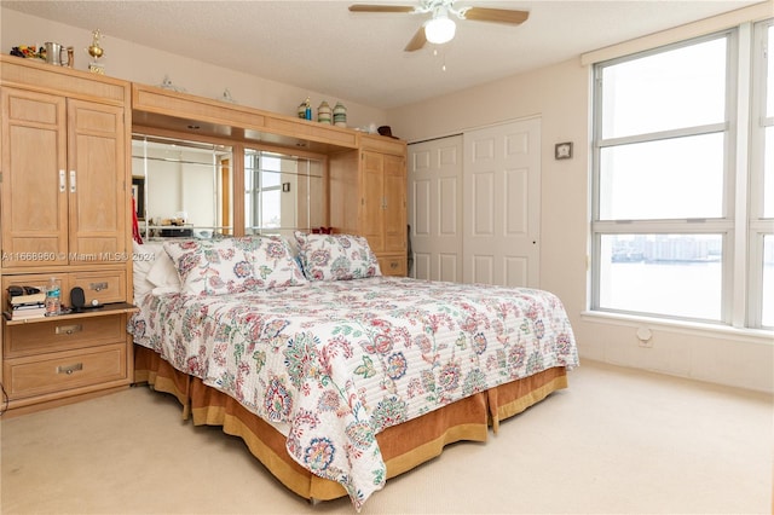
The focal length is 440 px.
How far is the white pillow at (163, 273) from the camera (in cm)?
307.0
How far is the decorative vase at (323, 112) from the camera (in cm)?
424.2
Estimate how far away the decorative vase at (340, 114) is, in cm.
441.0
